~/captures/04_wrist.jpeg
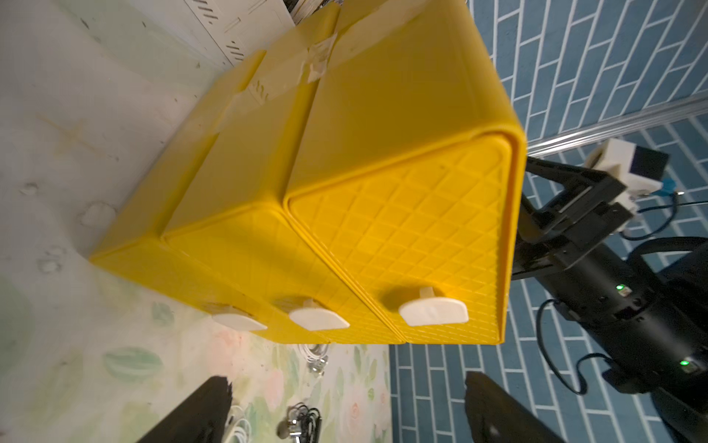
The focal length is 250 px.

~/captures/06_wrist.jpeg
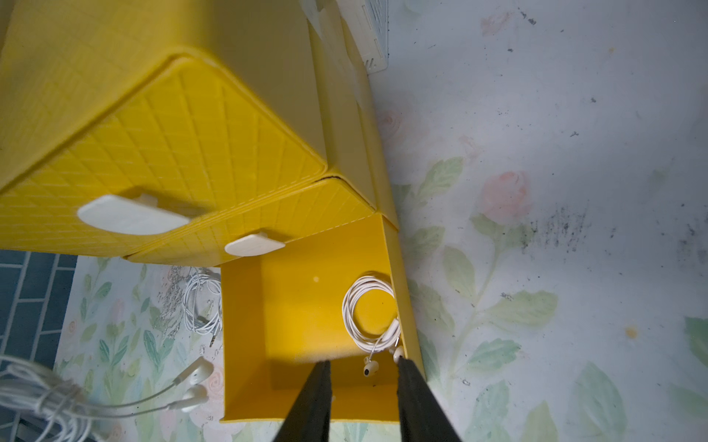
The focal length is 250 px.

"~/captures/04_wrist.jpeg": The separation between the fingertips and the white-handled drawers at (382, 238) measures 5.2 centimeters.
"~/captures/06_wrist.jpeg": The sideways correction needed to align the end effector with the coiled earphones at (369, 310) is 1.2 centimeters to the right.
